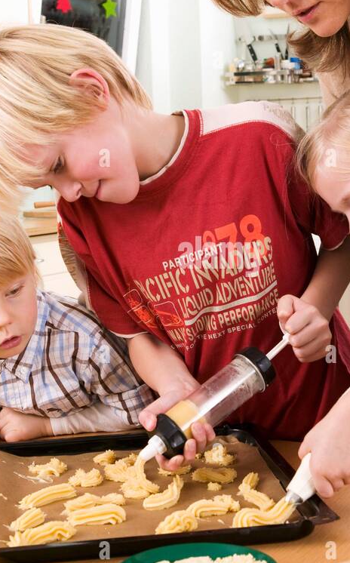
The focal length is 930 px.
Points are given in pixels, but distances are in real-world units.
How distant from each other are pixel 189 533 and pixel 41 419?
0.63 m

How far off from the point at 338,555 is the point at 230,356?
55 centimetres

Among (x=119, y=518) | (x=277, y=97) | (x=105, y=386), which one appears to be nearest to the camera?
(x=119, y=518)

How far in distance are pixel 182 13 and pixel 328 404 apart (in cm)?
460

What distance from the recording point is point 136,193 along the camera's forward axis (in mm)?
1480

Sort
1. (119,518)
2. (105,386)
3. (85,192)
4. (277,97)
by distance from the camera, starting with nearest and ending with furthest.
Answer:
(119,518) < (85,192) < (105,386) < (277,97)

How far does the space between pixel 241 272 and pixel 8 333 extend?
41 cm

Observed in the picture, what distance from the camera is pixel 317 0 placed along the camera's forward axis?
1349mm

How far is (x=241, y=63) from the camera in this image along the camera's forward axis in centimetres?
593

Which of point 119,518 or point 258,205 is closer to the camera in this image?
point 119,518

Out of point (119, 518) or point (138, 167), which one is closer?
point (119, 518)

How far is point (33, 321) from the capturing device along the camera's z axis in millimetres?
1654

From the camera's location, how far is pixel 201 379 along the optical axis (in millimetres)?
1582

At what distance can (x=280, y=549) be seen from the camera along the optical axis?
1.07 m

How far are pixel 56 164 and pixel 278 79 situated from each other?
4.69 meters

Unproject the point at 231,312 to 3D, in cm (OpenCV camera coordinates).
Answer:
(9, 5, 153)

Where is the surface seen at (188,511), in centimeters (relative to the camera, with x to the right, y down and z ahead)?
(2, 29, 115)

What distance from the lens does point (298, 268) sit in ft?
5.10

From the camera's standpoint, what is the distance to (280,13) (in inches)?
227

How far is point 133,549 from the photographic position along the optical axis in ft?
3.51

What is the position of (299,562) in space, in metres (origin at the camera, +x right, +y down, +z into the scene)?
(0.14, 0.32, 1.04)

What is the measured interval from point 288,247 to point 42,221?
2.78m

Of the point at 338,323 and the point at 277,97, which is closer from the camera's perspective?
the point at 338,323
